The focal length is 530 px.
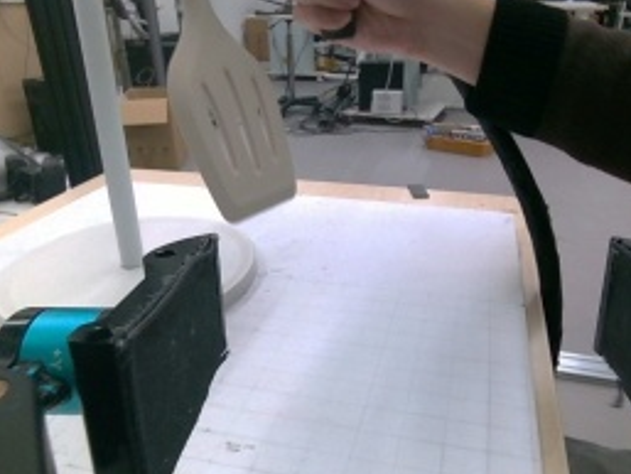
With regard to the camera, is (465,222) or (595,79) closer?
(595,79)

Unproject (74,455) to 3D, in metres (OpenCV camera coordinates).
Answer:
(-0.128, 0.117, 0.294)

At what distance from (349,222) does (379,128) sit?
9.706 ft

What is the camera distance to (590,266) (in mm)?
1875

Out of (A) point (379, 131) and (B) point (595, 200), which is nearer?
(B) point (595, 200)

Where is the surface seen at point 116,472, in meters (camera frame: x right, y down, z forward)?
(-0.024, 0.029, 0.066)

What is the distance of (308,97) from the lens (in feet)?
12.252

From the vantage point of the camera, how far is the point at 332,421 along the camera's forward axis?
306mm

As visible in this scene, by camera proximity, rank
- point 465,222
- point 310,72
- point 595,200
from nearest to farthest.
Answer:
point 465,222 → point 595,200 → point 310,72

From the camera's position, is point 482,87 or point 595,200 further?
point 595,200

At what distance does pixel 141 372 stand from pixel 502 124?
38.1cm

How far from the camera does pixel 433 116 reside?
3.418m

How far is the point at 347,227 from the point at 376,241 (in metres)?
0.046

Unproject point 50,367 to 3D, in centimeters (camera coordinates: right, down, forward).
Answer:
(-3.5, 1.7, 7.3)

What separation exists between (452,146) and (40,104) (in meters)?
2.266

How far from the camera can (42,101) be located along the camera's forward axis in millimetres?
2995

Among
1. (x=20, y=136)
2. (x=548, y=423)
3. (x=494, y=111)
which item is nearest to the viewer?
(x=548, y=423)

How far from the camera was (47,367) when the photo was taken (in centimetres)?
7.3

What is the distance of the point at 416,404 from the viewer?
1.031 ft

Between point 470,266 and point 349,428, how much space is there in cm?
22.3

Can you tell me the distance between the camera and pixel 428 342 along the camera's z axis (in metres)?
0.369

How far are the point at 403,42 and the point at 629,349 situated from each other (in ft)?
1.063

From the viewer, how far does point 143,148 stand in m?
2.642
